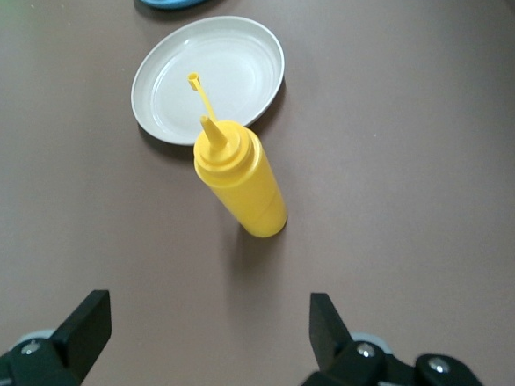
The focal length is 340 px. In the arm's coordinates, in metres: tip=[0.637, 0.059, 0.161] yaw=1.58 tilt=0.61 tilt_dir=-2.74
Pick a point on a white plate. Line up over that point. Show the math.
White plate: at (236, 56)
Where the gripper would land: (270, 315)
Offset right in the picture ≈ -0.023 m
Offset up in the picture ≈ 0.315 m
Picture right, in the arm's axes = (cos(yaw), sin(yaw)) = (cos(1.58), sin(1.58)) = (-0.009, 1.000)
Picture up, in the arm's axes = (-sin(yaw), cos(yaw)) = (-1.000, -0.009)
Move = offset right * picture right + offset up * picture up = -0.023 * (-0.009, 1.000) + 0.315 * (-1.000, -0.009) = (-0.315, -0.026) m
Goal = tip + move = (0.637, 0.059) + (-0.315, -0.026) = (0.322, 0.033) m
Distance to move = sqrt((-0.315)^2 + (-0.026)^2) = 0.316 m
Lined up already (within 0.02 m)? 0.316 >= 0.02, so no
